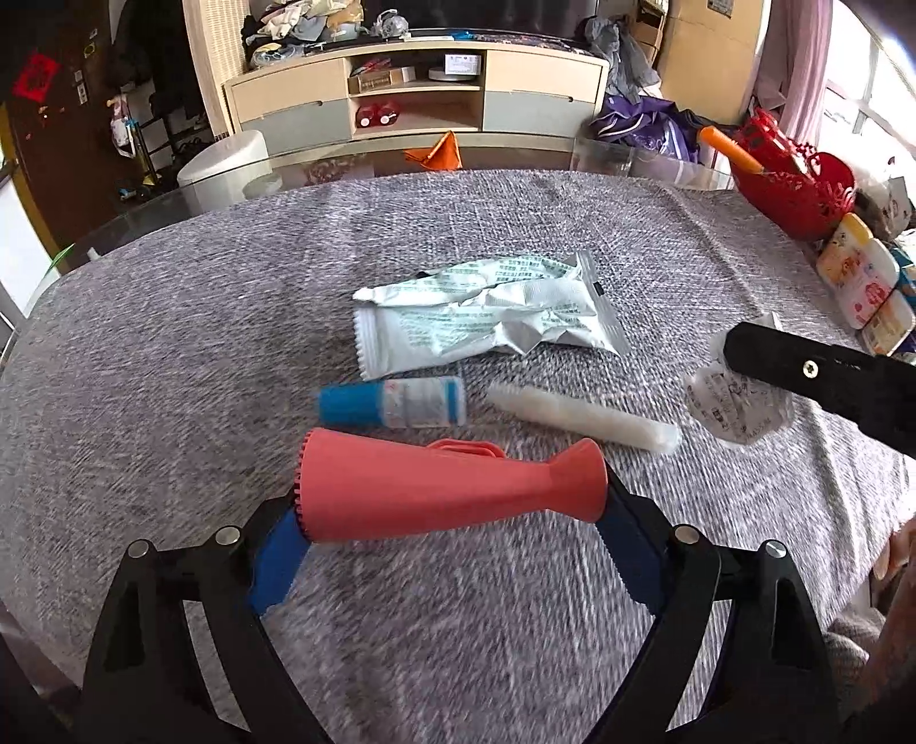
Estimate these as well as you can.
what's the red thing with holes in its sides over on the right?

a plastic basket

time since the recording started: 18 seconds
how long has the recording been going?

it's been going for 18 seconds.

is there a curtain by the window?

yes, there is

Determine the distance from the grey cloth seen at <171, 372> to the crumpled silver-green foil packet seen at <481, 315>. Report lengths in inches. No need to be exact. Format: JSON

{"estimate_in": 7}

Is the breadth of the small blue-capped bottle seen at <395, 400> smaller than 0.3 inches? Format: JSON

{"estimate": false}

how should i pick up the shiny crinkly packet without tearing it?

grip it gently by one sealed end and lift it slowly.

